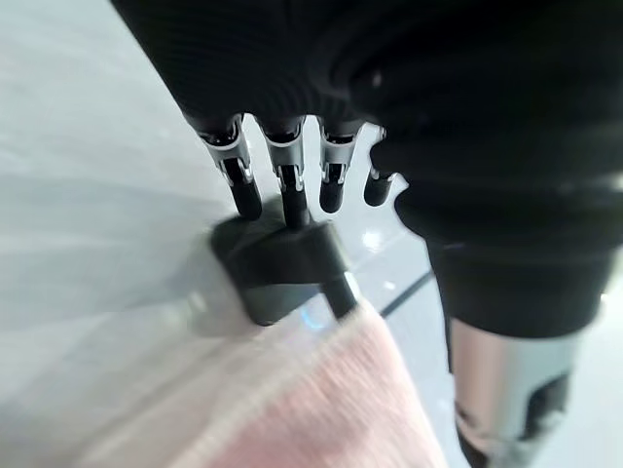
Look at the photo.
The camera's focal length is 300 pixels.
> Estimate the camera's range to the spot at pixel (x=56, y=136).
Close to 148 mm.
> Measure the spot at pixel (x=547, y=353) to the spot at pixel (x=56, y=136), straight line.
Just about 212 mm.
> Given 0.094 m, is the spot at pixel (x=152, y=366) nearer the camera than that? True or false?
False.
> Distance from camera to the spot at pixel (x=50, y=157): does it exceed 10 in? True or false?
False.
